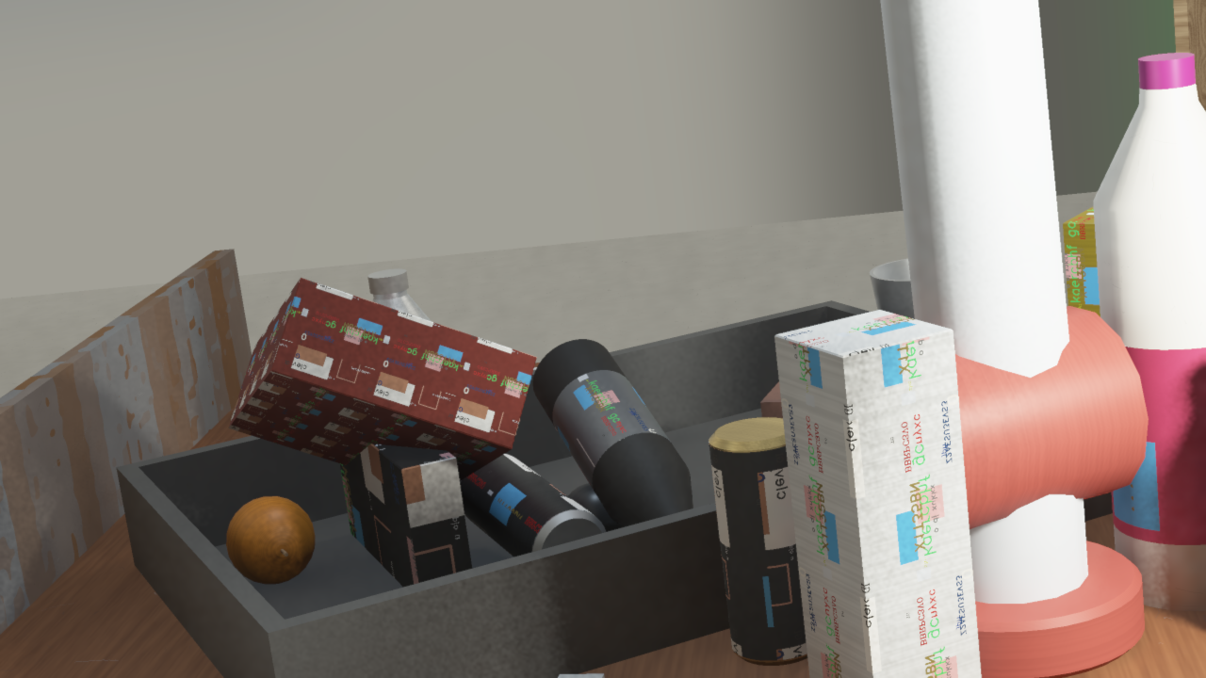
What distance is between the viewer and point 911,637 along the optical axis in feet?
3.32

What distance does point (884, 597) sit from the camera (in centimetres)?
100.0

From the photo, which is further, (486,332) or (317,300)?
(486,332)

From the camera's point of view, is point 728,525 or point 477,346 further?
point 477,346

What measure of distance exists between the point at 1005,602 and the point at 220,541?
2.030 ft

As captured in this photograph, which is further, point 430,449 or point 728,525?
point 430,449

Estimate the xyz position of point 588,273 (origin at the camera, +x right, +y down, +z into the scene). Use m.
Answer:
(-0.040, -0.179, 5.431)

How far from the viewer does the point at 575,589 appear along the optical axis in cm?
114.1

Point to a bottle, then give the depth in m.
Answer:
(611, 434), 1.293 m

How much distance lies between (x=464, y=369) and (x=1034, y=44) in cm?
40.8

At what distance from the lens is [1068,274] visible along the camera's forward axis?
1.48 m

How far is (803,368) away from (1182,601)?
29.5 centimetres

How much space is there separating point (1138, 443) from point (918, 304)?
14.1 cm

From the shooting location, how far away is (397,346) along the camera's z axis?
1226mm

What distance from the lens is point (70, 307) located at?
19.229 ft

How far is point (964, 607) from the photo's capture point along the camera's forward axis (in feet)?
3.36

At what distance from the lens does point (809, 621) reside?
3.463 feet

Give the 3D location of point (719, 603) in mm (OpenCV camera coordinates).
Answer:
(69, 158, 1184)
